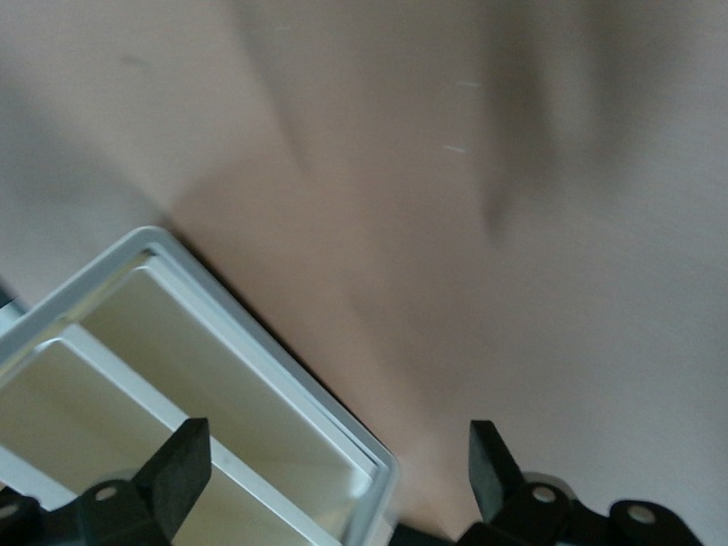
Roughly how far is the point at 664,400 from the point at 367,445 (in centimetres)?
23.1

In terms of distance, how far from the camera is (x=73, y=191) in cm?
34.3

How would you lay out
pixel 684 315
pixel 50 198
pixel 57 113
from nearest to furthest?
pixel 684 315 → pixel 57 113 → pixel 50 198

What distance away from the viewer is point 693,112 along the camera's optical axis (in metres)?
0.13

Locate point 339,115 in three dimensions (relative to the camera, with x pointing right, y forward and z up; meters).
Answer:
(-0.012, 0.190, 0.070)

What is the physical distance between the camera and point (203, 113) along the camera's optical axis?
22.6 cm

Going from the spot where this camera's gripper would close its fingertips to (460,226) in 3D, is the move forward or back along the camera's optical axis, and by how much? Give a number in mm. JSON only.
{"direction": "forward", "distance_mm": 34}

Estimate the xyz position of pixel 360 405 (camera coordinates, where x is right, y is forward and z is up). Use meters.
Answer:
(-0.006, 0.353, -0.102)

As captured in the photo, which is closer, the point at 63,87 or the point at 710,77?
the point at 710,77

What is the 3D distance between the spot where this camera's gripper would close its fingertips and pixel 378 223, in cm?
10.6

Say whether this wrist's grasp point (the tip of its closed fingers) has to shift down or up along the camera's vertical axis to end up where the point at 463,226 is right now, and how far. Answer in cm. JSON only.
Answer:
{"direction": "up", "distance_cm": 8.5}

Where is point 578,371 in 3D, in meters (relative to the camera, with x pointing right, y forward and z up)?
(0.106, 0.221, -0.047)

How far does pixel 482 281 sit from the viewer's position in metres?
0.21

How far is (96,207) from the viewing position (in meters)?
0.34

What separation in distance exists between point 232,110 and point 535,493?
0.671ft

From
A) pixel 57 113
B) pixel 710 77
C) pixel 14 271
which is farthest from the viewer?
pixel 14 271

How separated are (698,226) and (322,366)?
25.7 centimetres

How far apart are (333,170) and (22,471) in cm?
22.4

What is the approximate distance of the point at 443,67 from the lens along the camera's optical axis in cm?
15.8

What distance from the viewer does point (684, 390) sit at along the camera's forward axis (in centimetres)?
19.9

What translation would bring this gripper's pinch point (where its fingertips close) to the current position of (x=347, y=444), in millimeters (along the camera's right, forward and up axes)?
(-6, 204, -77)

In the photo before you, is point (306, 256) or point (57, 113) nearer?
point (306, 256)

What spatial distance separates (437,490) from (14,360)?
12.93 inches

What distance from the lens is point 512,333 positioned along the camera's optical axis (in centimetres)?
22.6

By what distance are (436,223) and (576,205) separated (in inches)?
2.36

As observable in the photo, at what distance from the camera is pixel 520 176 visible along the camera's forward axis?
0.17 metres

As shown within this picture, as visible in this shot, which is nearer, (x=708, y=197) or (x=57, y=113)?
(x=708, y=197)
